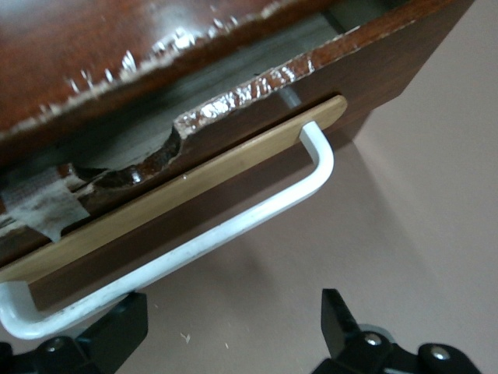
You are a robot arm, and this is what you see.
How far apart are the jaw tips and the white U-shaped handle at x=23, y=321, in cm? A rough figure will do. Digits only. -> 9
